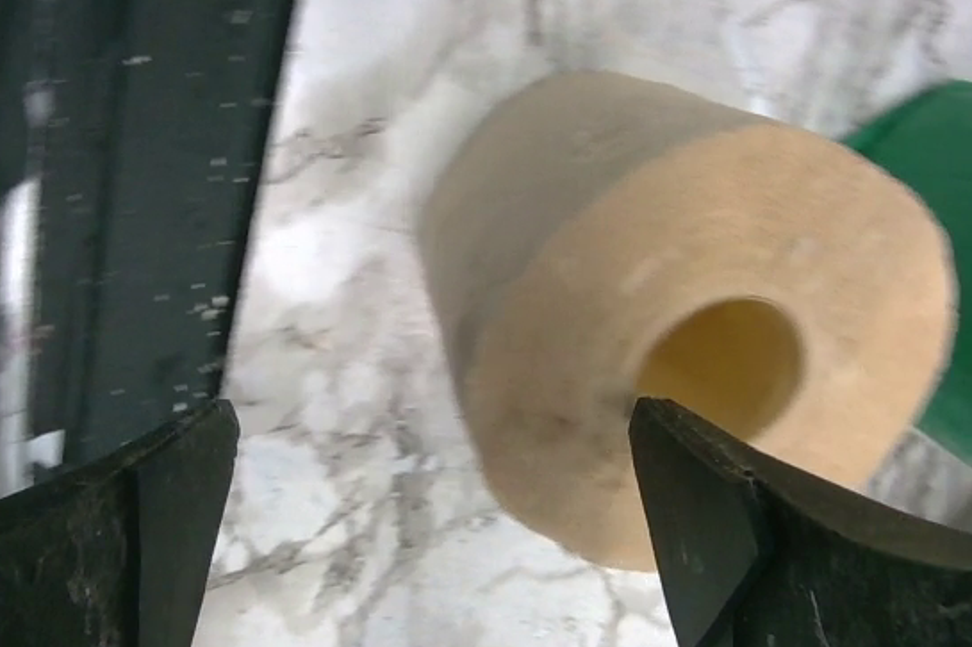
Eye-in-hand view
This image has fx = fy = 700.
> Moving the center of a region of interest from the tan roll @ (634, 239) over to the marble @ (384, 610), is the horizontal move to the left or right? Format: JSON
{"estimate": "left"}
> If a cloth is pulled across the picture starting from the right edge, which gets covered first: the marble @ (384, 610) or the tan roll @ (634, 239)? Format: JSON
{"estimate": "the tan roll"}
> If the gripper traveled in a straight line from the camera to each object, which trip would be longer, the tan roll @ (634, 239) or the marble @ (384, 610)? Format: JSON
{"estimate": "the marble"}
